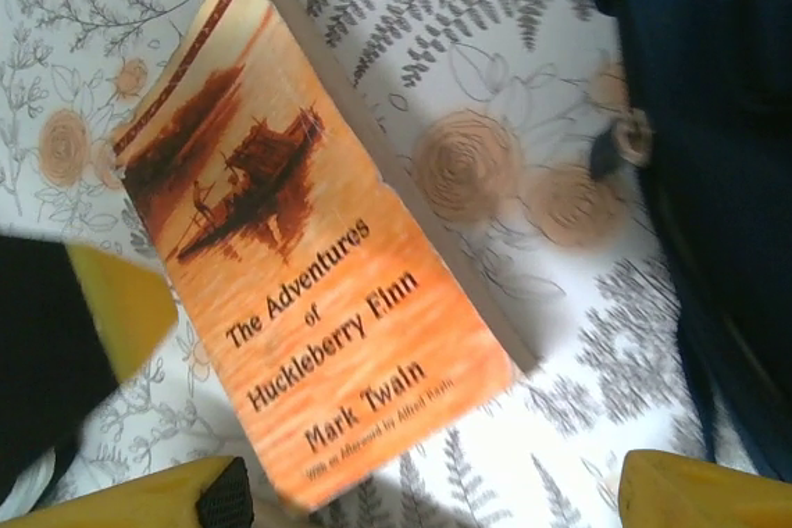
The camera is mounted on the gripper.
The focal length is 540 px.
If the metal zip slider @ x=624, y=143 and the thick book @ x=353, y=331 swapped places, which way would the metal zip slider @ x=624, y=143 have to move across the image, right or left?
left

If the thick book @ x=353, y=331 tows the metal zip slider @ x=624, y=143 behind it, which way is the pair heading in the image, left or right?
left

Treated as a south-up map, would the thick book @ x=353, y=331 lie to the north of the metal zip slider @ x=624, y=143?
yes

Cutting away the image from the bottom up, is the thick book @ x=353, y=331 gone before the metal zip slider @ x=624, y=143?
yes

